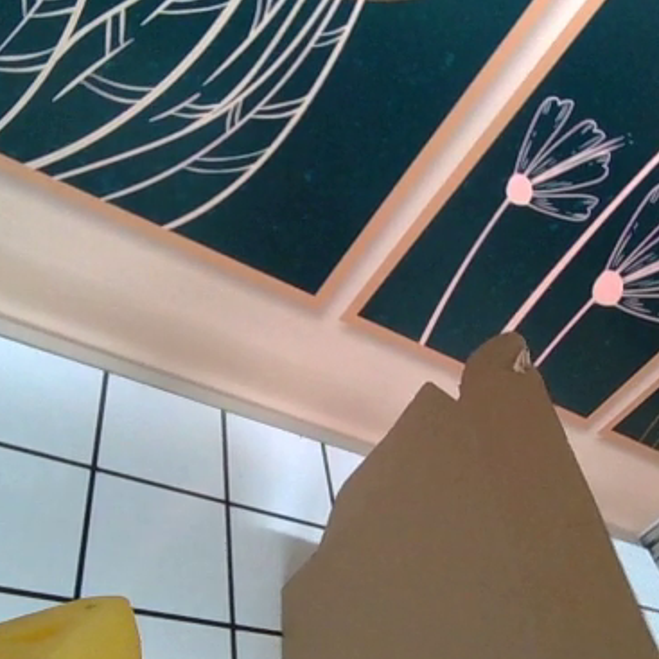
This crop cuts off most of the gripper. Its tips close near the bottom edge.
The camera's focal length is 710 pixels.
what's the forward distance to the cardboard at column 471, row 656 from the fingertips along the gripper's axis
Answer: ~14.9 centimetres
What's the left-right separation from the fingertips to the cardboard?
Answer: 3.3 centimetres to the right
To aim straight at the cardboard, how far up or down in the gripper's own frame should the gripper travel?
Answer: 17.1 centimetres down
